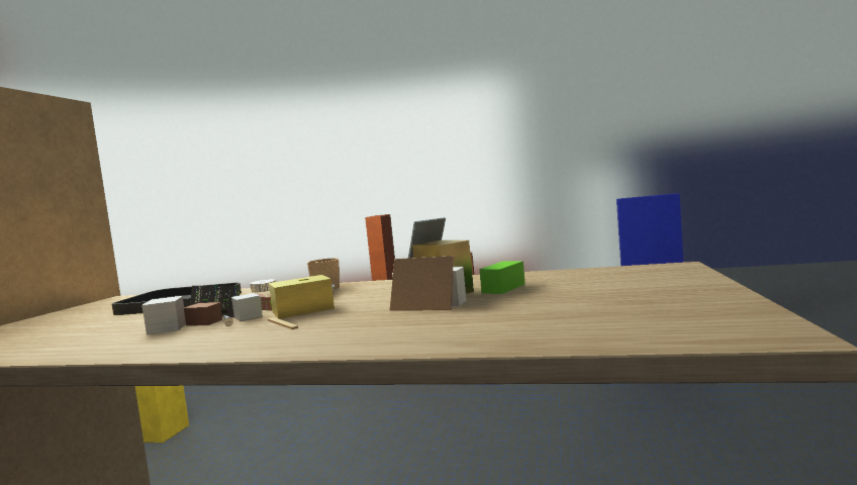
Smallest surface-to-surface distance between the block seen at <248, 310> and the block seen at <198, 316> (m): 0.021
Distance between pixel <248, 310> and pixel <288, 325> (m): 0.132
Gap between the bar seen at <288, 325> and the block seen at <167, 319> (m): 0.148
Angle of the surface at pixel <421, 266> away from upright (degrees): 25
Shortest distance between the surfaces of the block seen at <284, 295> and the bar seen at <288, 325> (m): 0.007
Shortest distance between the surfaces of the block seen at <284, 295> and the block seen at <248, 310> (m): 0.020
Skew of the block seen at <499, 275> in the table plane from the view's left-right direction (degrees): 53
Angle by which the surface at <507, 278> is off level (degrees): 90
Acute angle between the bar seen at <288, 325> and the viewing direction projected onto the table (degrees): 38
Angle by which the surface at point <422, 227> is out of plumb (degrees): 24
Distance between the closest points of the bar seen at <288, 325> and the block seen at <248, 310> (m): 0.044
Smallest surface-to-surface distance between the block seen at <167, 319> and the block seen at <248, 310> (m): 0.083
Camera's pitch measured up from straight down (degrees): 85
